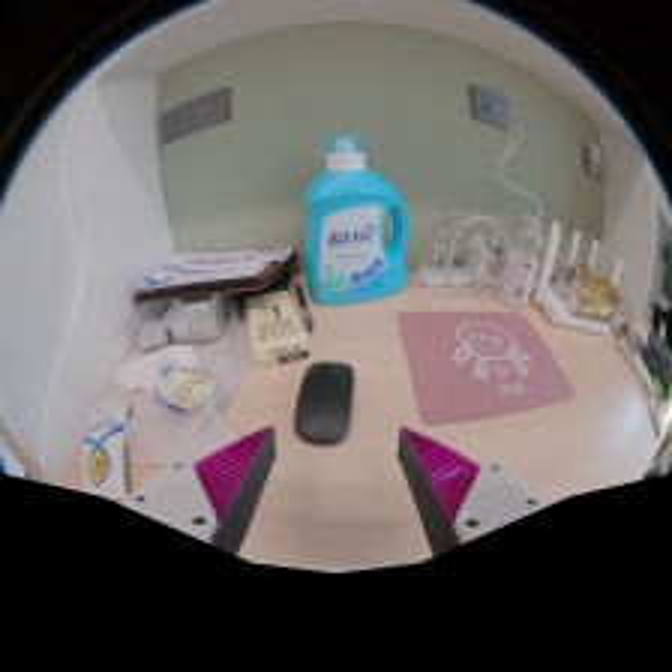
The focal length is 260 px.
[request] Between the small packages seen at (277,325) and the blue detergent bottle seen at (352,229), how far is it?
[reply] 177mm
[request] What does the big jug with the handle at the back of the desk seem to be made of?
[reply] It seems to be made of plastic.
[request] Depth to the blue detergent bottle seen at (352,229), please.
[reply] 367mm
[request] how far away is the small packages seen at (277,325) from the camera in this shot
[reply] 356mm
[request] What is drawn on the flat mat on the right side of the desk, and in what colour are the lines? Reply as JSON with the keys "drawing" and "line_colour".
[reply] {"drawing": "cartoon figure with a round face", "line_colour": "white"}
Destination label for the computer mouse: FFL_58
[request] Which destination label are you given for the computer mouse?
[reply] The destination label for the computer mouse is FFL_58.
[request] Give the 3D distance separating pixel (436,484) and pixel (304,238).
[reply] 505mm
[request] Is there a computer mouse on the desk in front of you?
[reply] Yes, there is.
